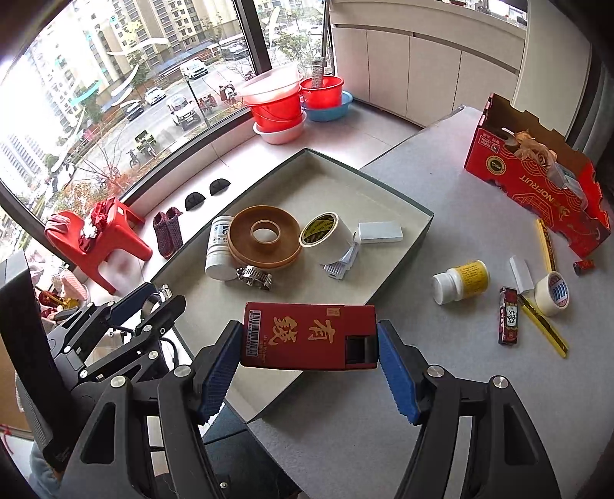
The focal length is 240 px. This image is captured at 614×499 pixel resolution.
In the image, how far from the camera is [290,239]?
267 mm

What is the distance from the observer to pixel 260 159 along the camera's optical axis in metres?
1.245

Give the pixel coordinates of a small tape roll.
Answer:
(553,294)

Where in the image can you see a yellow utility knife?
[545,326]

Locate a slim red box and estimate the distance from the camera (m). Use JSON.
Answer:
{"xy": [509, 321], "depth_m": 0.188}

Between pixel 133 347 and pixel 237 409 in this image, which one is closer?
pixel 133 347

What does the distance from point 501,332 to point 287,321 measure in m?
0.237

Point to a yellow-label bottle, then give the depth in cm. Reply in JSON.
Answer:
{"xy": [461, 282], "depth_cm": 19.9}

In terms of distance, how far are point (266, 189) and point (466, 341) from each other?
31.3 centimetres

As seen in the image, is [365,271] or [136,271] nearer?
[365,271]

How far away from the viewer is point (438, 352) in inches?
7.95

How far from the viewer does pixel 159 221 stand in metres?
1.017

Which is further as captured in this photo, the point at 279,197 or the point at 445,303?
the point at 279,197

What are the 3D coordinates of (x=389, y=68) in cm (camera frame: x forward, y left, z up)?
(94.8, -45.1, 109.4)

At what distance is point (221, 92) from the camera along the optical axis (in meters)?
1.134

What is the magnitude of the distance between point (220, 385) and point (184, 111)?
159.9 cm

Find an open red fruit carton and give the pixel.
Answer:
(537, 188)

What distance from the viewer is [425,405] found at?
0.197 feet

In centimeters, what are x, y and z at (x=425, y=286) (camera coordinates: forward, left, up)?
(23.7, -12.6, -2.6)

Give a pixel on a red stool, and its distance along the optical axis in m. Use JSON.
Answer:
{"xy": [108, 238], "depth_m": 0.825}

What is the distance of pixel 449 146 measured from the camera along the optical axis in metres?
0.337

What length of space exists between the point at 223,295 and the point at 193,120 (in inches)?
57.00

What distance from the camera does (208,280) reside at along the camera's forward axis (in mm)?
274
